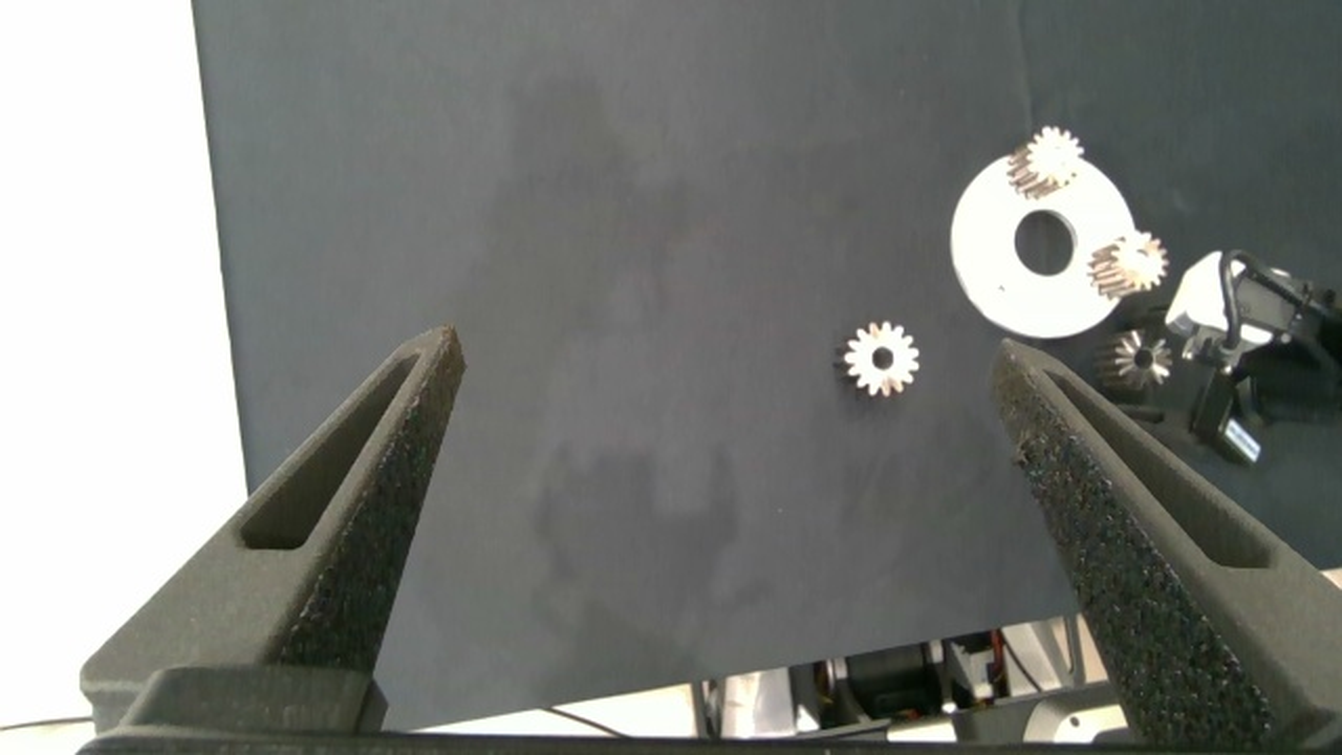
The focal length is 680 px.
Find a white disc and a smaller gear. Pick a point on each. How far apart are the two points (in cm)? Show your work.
White disc: pixel (1041, 305), depth: about 49.9 cm
Smaller gear: pixel (883, 355), depth: about 46.7 cm
Offset in the image plane: about 13.3 cm
Depth offset = 49.9 - 46.7 = 3.2 cm
Straight-line distance = sqrt(offset in the image plane^2 + depth offset^2) = sqrt(13.3^2 + 3.2^2) = 13.7 cm
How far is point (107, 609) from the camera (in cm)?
44.1
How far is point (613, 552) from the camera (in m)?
0.47
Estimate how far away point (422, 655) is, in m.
0.45
